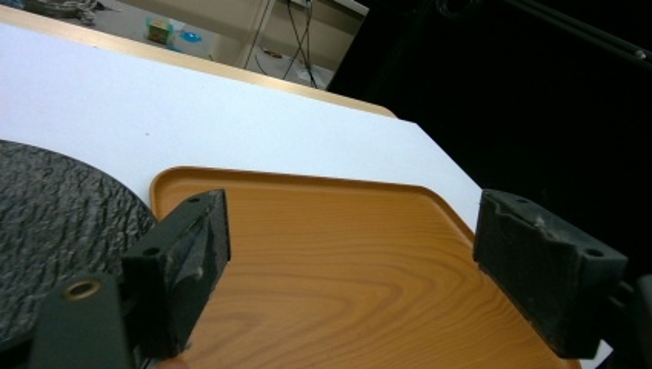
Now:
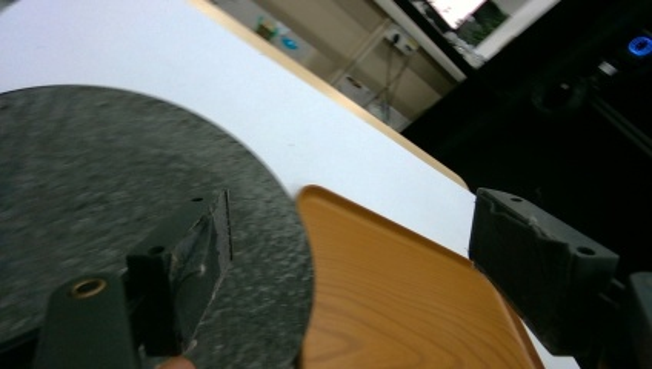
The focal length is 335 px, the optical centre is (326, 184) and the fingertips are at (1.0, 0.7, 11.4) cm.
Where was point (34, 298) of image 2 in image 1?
out of view
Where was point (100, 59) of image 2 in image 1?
out of view
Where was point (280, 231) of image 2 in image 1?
[124, 231]
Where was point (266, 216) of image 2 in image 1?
[103, 220]
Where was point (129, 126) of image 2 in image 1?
out of view
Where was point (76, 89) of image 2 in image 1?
out of view
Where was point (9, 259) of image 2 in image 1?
out of view
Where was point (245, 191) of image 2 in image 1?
[66, 203]
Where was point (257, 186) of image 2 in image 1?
[84, 192]
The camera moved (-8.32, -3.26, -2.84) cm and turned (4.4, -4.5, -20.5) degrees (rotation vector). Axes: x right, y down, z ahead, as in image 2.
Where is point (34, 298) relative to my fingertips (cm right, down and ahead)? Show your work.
Same point in image 1: out of view, so can't triangulate
Depth ≈ 13.9 cm
Right of the camera = (x − centre x) × depth ÷ focal length = (34 − 326) × 13.9 ÷ 335 = -12.1 cm
Down from the camera = (y − centre y) × depth ÷ focal length = (298 − 184) × 13.9 ÷ 335 = 4.7 cm
Offset = (right, down, depth) − fingertips = (-12.1, 4.7, 13.9) − (1.0, 0.7, 11.4) = (-13.1, 4.0, 2.5) cm
Between the fingers? no
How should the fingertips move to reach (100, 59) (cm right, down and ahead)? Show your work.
Same point in image 1: out of view, so can't triangulate
Depth ≈ 24.8 cm
Right of the camera ≈ -16.9 cm
Down from the camera ≈ -9.4 cm
Offset = (right, down, depth) − fingertips = (-16.9, -9.4, 24.8) − (1.0, 0.7, 11.4) = (-17.9, -10.1, 13.4) cm
Between the fingers? no
